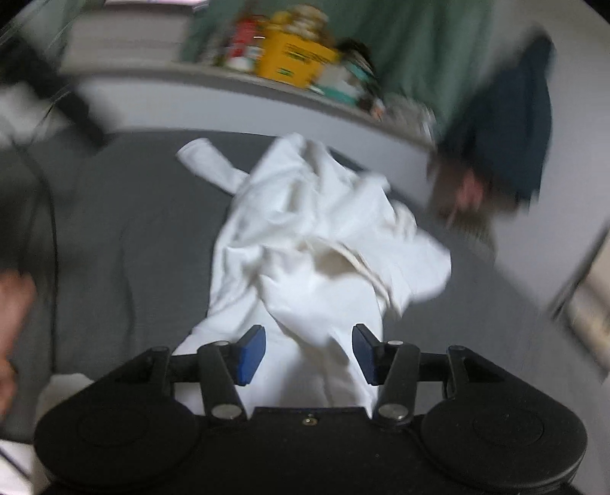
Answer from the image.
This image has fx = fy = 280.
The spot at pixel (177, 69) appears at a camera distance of 40.2cm.
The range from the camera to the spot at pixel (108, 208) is 29.0cm.
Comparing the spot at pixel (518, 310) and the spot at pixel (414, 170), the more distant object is the spot at pixel (414, 170).
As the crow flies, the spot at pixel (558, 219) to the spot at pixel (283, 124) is 154.6cm.
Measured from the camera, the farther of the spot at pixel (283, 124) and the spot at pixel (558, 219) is the spot at pixel (558, 219).
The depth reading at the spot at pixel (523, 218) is 133.5cm.
